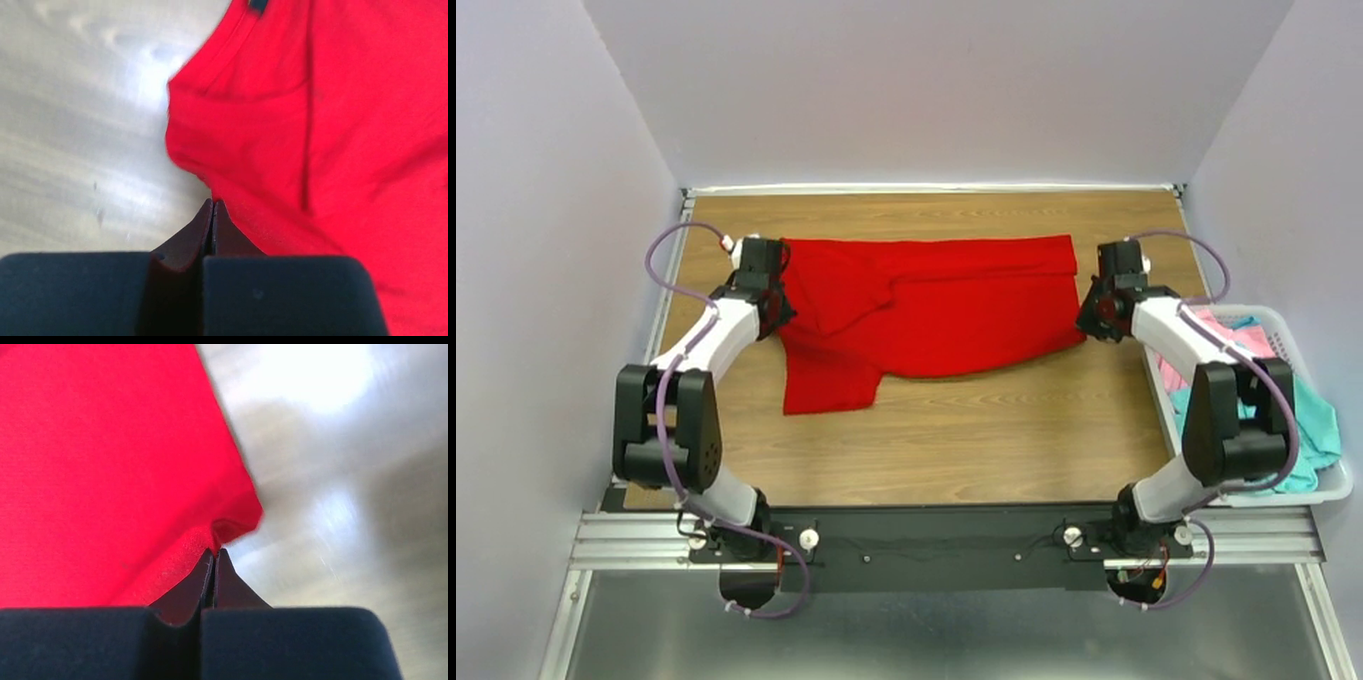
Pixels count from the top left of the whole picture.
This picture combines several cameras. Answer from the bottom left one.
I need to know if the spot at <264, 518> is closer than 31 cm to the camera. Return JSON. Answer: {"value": true}
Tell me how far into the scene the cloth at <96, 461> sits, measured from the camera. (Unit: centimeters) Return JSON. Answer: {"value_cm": 20.0}
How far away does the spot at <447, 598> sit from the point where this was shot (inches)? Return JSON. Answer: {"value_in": 7.3}
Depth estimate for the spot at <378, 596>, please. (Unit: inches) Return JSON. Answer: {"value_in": 7.7}
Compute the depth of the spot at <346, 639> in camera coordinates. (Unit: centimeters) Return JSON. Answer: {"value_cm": 3.1}
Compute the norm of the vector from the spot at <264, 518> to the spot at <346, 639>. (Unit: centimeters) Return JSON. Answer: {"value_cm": 16.3}
